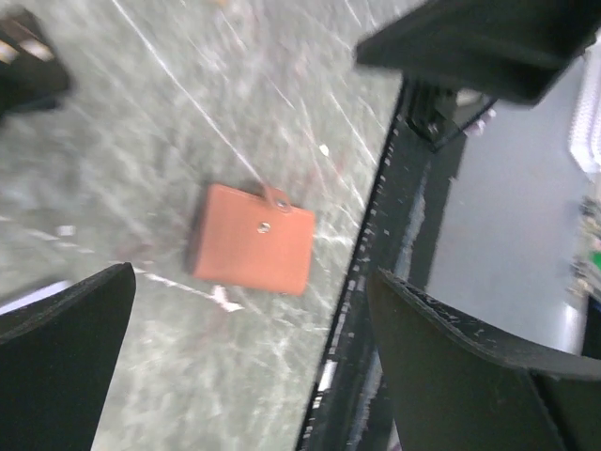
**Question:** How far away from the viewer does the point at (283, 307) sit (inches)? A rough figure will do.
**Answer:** 15 inches

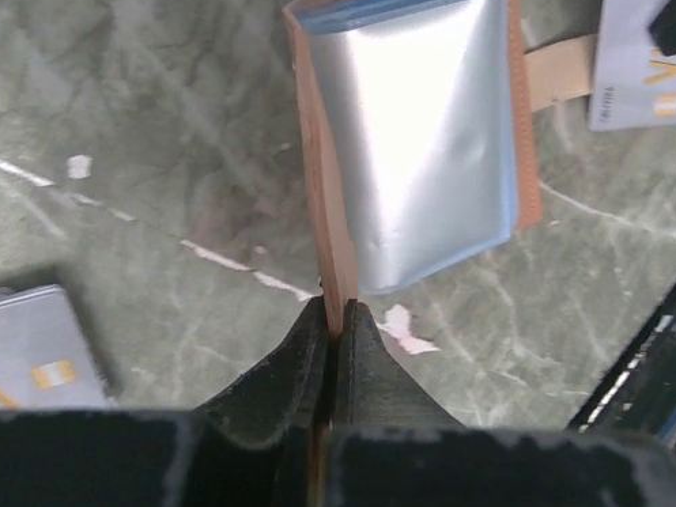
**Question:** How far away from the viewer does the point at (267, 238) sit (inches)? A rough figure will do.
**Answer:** 8 inches

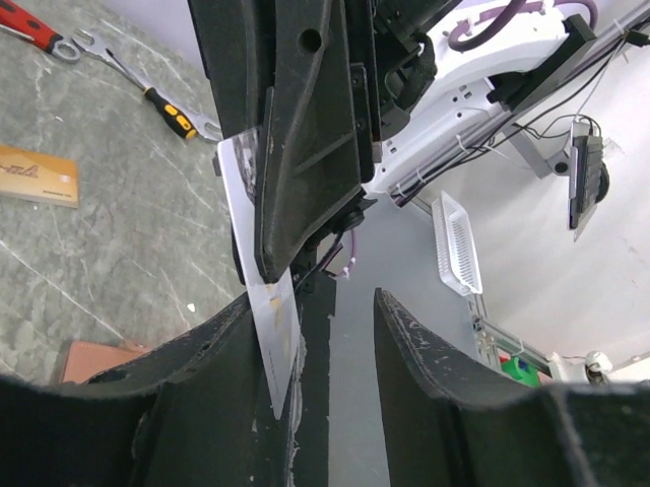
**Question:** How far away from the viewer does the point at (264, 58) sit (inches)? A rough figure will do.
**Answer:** 6 inches

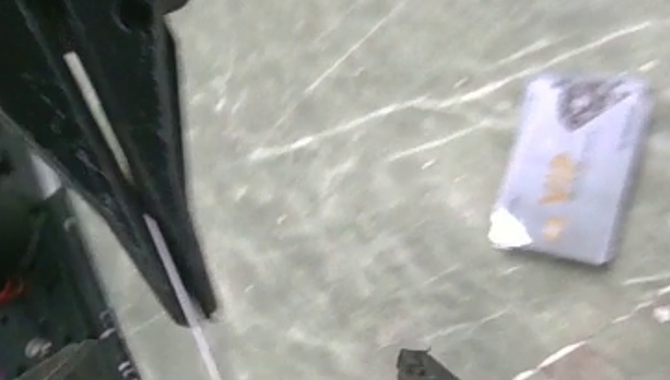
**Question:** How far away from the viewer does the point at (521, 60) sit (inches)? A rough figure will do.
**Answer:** 18 inches

